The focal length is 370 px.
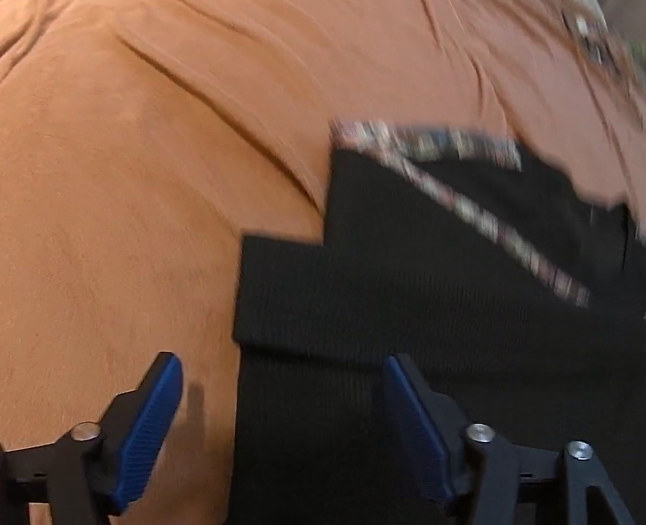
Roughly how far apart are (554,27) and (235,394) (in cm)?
73.2

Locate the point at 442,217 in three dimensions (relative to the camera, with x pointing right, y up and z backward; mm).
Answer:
(67, 25, -199)

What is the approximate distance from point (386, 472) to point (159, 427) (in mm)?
95

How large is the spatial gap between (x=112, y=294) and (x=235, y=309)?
5.2 cm

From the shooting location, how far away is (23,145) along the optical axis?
0.457ft

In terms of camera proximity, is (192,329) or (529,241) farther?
(529,241)

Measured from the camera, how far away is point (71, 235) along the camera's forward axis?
0.135 m

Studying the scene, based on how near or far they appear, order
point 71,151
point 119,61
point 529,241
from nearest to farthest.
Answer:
1. point 71,151
2. point 119,61
3. point 529,241

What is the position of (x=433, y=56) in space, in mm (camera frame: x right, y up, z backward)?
(102, 179, -279)

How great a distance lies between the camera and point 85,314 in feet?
0.414

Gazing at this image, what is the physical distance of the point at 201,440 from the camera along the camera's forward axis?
0.413 ft

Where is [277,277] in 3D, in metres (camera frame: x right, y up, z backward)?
(-0.018, -0.006, -0.149)

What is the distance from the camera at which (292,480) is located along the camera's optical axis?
12.5 centimetres

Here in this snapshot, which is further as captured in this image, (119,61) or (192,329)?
(119,61)

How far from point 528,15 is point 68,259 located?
0.695 m

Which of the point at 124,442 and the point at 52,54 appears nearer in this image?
the point at 124,442

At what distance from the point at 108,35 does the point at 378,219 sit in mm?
215

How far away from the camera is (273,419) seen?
133mm

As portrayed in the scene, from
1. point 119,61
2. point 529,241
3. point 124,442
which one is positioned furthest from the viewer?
point 529,241

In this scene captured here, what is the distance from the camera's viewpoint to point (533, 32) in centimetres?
42.2

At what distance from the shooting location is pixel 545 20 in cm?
46.2

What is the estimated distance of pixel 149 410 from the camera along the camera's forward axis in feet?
0.261

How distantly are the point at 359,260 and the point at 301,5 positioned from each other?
231 millimetres
